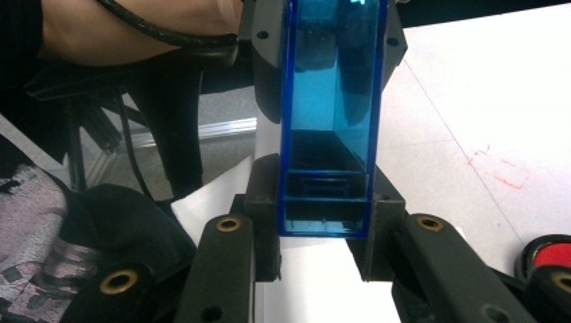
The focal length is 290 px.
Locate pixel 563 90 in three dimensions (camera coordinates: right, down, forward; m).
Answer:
(0.297, -0.075, 0.310)

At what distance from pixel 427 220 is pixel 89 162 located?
1574mm

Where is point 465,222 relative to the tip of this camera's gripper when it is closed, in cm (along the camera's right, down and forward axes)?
(13.0, 4.1, 11.2)

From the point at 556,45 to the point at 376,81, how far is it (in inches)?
17.75

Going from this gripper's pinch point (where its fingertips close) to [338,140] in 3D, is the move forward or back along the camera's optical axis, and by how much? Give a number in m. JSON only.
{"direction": "back", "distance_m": 0.031}

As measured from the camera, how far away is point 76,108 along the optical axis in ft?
4.042

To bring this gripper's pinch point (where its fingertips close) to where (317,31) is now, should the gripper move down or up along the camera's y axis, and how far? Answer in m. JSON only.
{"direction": "up", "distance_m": 0.040}

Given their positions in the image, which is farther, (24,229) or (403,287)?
(24,229)

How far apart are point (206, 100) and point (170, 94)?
1250 millimetres

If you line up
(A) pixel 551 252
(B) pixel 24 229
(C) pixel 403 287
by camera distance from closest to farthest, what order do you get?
(C) pixel 403 287 → (A) pixel 551 252 → (B) pixel 24 229

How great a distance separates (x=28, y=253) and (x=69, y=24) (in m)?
0.216

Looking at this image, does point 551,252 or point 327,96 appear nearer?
point 327,96

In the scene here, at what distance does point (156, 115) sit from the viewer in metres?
0.399

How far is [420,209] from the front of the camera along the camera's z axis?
9.34 inches

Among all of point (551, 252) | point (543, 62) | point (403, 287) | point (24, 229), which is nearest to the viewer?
point (403, 287)

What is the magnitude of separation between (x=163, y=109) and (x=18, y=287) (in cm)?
24.8

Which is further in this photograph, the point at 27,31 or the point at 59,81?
the point at 59,81

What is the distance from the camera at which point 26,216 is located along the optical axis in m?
0.226

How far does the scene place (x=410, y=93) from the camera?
1.120ft

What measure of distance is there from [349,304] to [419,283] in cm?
14.7

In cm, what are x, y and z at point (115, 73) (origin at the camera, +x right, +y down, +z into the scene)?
(-19.1, -9.9, 32.7)

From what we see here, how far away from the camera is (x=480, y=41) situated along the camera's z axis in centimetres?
39.7

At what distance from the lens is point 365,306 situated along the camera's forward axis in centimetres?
19.4

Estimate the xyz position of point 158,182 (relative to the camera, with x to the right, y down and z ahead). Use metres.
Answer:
(-0.537, 0.091, 1.237)

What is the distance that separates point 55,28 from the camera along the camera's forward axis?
287mm

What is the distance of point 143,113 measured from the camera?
40.2 centimetres

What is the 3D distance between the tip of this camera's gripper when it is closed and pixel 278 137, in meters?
0.210
